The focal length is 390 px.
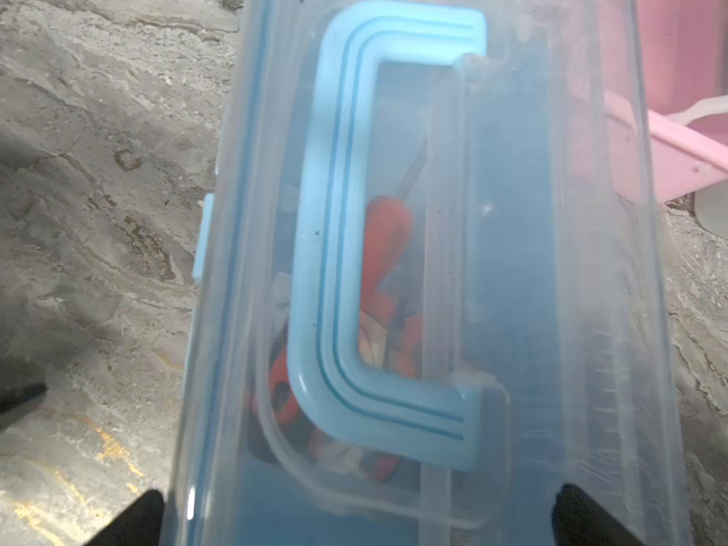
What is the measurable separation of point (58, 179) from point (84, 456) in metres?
0.13

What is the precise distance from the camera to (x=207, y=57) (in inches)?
9.85

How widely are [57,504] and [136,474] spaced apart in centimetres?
3.3

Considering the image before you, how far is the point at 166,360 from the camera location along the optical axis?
0.20 m

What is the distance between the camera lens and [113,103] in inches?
9.01

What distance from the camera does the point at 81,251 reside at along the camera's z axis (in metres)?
0.20

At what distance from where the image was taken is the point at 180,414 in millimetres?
140

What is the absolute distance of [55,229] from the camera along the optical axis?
0.20 metres

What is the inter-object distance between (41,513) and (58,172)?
0.16 metres

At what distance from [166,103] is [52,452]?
18.4 centimetres

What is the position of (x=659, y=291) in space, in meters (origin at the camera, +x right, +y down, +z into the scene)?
(0.210, 0.013, 0.272)

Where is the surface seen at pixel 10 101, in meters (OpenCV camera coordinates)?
(-0.192, -0.086, 0.216)

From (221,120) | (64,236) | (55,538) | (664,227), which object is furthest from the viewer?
(664,227)

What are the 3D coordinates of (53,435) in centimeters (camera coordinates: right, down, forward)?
(-14.6, 7.1, 17.8)

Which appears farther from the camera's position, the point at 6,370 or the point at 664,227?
the point at 664,227

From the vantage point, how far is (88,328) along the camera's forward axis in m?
0.19

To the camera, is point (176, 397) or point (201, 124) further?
point (201, 124)

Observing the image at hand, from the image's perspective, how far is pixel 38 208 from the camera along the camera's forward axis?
0.20m

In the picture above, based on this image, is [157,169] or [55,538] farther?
[157,169]

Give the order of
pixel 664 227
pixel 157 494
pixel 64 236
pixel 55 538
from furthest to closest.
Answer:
pixel 664 227 → pixel 64 236 → pixel 55 538 → pixel 157 494

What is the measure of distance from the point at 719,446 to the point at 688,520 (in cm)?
5.5

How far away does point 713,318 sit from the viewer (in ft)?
0.92

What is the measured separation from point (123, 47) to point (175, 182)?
88 mm
